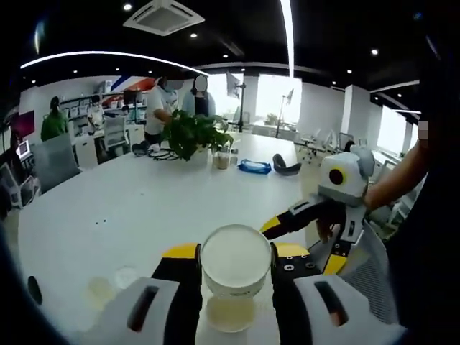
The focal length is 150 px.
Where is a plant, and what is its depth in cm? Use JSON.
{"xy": [192, 133], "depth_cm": 67.8}
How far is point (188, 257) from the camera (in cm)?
8.3
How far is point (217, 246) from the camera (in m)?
0.101
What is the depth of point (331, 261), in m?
0.126
